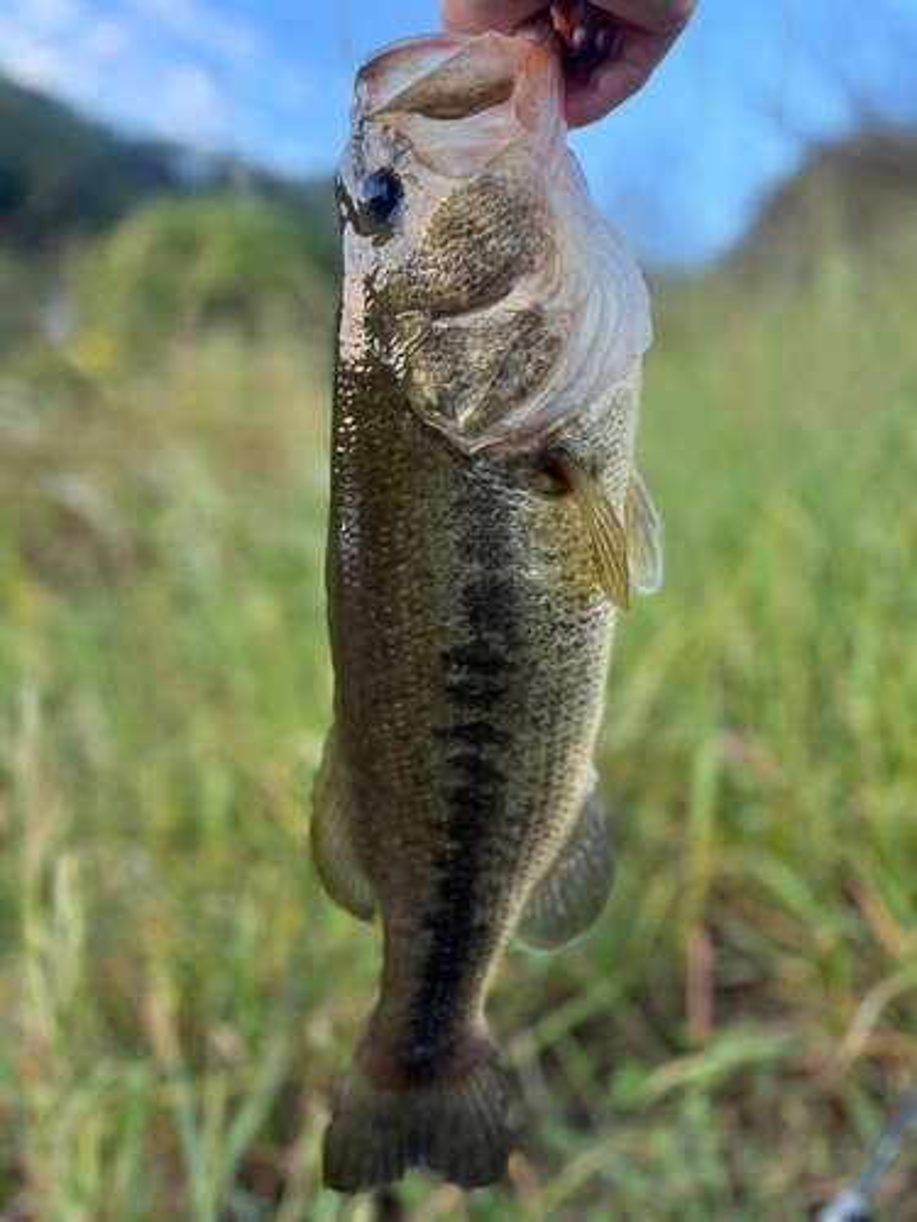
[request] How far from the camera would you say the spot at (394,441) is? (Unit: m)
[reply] about 0.349 m
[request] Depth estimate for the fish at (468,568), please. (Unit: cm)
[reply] about 34.5 cm
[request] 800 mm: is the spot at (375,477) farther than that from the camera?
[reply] no
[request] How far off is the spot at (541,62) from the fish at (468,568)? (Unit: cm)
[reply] about 14.7 cm
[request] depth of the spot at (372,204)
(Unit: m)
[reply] about 0.364 m
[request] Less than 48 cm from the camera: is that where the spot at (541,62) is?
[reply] yes
